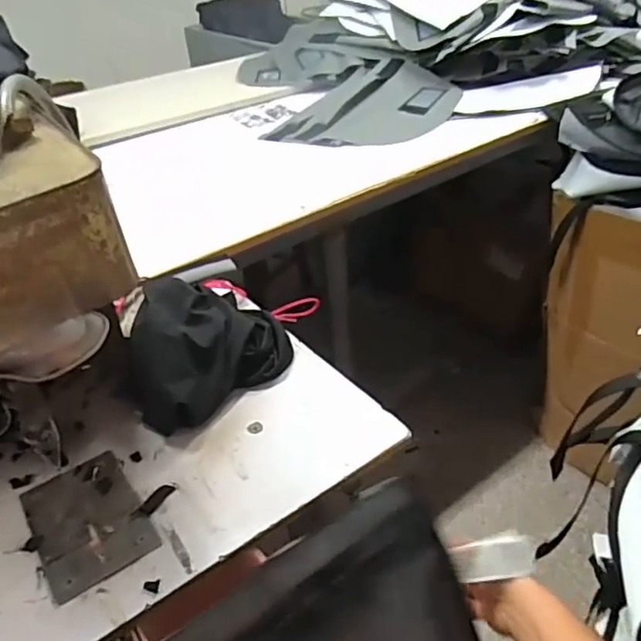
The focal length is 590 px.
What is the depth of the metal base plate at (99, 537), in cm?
55.4
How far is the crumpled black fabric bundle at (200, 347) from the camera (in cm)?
68.7
